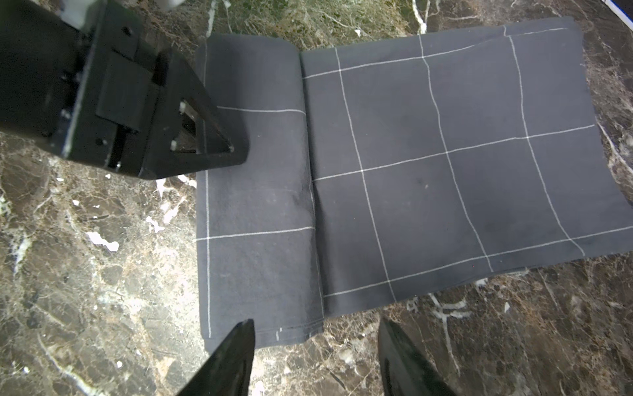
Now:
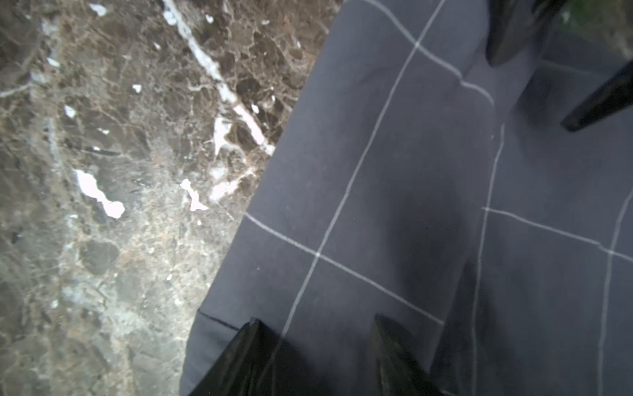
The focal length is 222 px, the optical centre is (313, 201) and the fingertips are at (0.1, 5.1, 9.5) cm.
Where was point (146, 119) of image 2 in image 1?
[117, 191]
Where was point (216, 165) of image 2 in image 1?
[163, 202]
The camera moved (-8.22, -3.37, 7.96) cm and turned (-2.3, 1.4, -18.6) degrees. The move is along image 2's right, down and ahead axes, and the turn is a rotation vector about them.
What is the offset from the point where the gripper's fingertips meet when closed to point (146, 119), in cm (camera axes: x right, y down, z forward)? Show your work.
Same point in image 1: (117, 191)
Lens distortion: small
Corrected for the turn = (117, 191) rotated by (2.3, -1.4, 18.6) degrees = (121, 117)
Parallax in x = 121 − 146 = -25 px
Pixels from centre = 121 − 313 = -192 px
Depth = (focal length × move right − pixels from centre × move ahead) / parallax = (222 × (-8.22) − (-192) × 7.96) / (-25) = (-1824.84 − (-1528.32)) / (-25) = -296.52 / (-25) = 11.9 cm
Right of the camera ≈ -8.9 cm
Down from the camera ≈ -4.1 cm
From the fingertips = (right, down, depth) − fingertips = (-8.9, -4.1, 11.9) − (0.1, 5.1, 9.5) = (-9.0, -9.2, 2.4) cm
Would closing now pinch that exact spot? no
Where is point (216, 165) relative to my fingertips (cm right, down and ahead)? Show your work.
Same point in image 1: (163, 202)
Lens distortion: small
Corrected for the turn = (163, 202) rotated by (2.3, -1.4, 18.6) degrees = (163, 143)
Parallax in x = 163 − 216 = -53 px
Pixels from centre = 163 − 313 = -150 px
Depth = (focal length × move right − pixels from centre × move ahead) / parallax = (222 × (-8.22) − (-150) × 7.96) / (-53) = (-1824.84 − (-1194)) / (-53) = -630.84 / (-53) = 11.9 cm
Right of the camera = (x − centre x) × depth / focal length = (216 − 313) × 11.9 / 222 = -5.2 cm
Down from the camera = (y − centre y) × depth / focal length = (165 − 201) × 11.9 / 222 = -1.9 cm
From the fingertips = (right, down, depth) − fingertips = (-5.2, -1.9, 11.9) − (0.1, 5.1, 9.5) = (-5.3, -7.0, 2.4) cm
Would closing now pinch that exact spot? no
